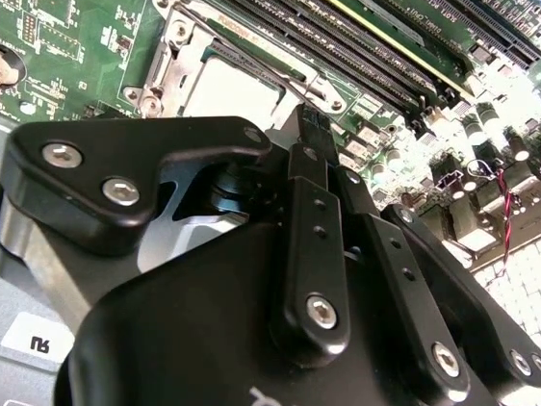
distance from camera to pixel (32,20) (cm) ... 19
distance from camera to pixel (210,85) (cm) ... 19
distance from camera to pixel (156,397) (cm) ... 5
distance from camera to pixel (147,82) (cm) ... 20
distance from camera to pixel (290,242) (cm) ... 8
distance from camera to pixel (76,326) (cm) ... 7
